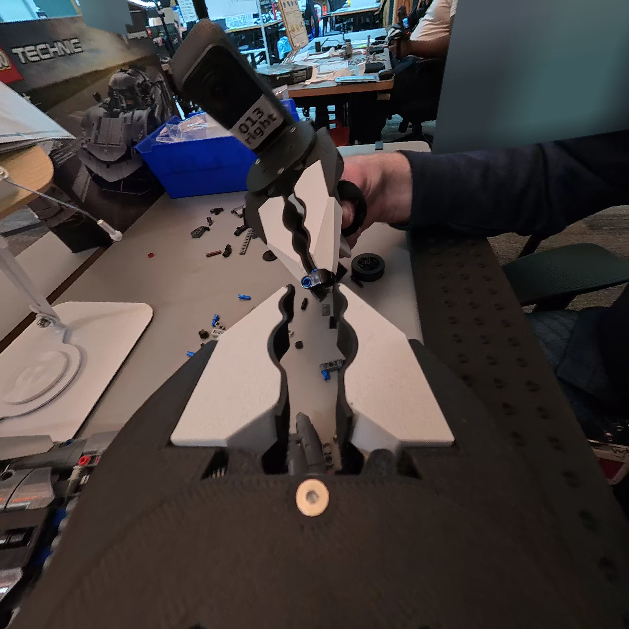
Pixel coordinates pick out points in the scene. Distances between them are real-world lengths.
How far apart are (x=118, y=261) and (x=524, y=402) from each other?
552mm

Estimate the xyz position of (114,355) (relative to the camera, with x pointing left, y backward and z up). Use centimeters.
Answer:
(22.7, -30.0, -4.7)

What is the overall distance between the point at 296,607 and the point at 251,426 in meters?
0.034

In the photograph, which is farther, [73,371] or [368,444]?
[73,371]

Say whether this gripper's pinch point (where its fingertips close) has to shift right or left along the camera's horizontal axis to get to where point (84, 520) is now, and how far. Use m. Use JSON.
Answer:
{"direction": "left", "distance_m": 0.043}

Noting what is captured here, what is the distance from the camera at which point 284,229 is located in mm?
192

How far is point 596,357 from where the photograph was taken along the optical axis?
0.322m

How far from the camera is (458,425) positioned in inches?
2.59

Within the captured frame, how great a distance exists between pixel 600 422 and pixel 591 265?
0.875 ft

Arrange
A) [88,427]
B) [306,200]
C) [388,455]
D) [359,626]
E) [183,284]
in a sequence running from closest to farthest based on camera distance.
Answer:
[359,626] < [388,455] < [306,200] < [88,427] < [183,284]

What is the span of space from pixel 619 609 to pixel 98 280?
0.589m

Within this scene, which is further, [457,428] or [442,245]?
[442,245]

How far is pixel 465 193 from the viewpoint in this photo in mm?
291

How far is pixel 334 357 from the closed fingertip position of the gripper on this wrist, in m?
0.136

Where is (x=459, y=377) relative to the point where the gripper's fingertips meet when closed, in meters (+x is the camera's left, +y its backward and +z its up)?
(-0.123, -0.072, -0.069)

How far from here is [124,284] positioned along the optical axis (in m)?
0.388

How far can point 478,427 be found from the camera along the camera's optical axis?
0.065 m

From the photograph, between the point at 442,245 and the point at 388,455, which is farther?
the point at 442,245

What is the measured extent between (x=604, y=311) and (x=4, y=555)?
0.642 meters

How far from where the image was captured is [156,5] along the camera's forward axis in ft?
7.079

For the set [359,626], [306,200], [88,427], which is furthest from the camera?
[88,427]

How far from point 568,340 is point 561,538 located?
28.7cm

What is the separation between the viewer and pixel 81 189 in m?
0.411

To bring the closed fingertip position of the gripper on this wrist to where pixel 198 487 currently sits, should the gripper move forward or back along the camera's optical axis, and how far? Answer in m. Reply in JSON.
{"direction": "back", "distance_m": 0.101}

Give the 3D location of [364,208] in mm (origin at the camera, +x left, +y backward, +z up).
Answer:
(-40, -211, 85)

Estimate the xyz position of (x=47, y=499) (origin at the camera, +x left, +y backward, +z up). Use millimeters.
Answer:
(154, -152, -106)

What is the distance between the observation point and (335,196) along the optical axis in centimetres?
18.0
